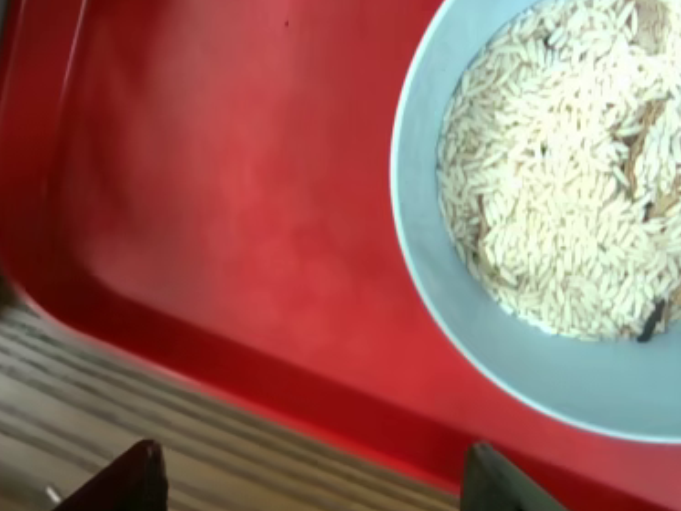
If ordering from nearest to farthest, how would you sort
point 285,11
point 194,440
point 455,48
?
point 455,48, point 285,11, point 194,440

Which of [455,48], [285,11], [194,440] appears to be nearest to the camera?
[455,48]

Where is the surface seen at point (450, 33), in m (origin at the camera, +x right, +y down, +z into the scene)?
(0.025, -0.052, 0.138)

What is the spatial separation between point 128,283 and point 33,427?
0.071 metres

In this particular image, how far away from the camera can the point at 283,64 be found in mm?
177

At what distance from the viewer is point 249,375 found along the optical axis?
187mm

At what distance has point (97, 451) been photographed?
0.211m

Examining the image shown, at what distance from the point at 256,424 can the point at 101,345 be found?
0.189ft

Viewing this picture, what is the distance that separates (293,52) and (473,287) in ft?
0.286

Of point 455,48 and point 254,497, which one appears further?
point 254,497

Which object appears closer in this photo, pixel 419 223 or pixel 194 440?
pixel 419 223

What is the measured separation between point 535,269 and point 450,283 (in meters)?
0.026

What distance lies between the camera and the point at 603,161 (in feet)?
0.513

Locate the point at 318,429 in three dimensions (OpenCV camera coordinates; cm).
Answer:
(-0.7, 5.3, 17.9)

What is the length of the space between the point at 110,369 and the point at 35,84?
0.098 m

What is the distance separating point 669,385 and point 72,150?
187mm

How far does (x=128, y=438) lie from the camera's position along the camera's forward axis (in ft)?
0.684

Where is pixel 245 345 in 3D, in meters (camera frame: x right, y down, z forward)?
(-0.031, 0.029, 0.193)

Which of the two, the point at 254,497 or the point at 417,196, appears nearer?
the point at 417,196

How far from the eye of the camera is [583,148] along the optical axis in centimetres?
15.7

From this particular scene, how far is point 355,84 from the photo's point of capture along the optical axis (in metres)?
0.176

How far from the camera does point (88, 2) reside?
0.180m

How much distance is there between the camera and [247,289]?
19.0cm
